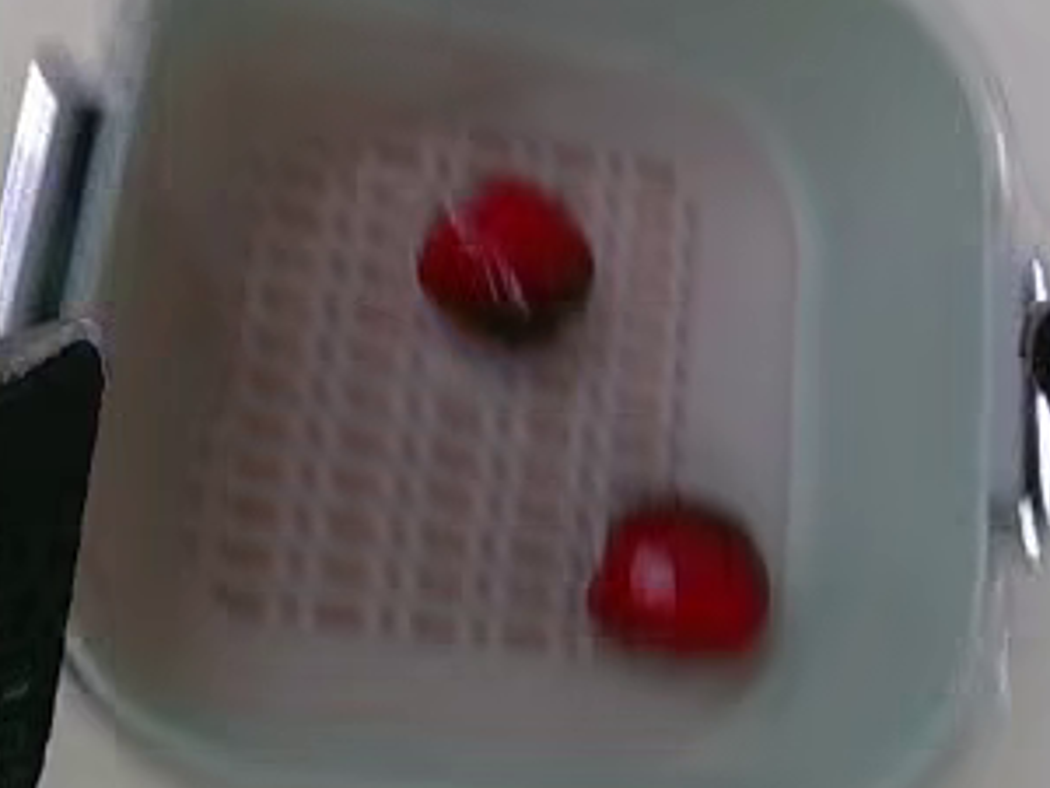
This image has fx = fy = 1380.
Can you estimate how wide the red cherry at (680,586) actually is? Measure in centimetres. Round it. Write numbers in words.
three centimetres
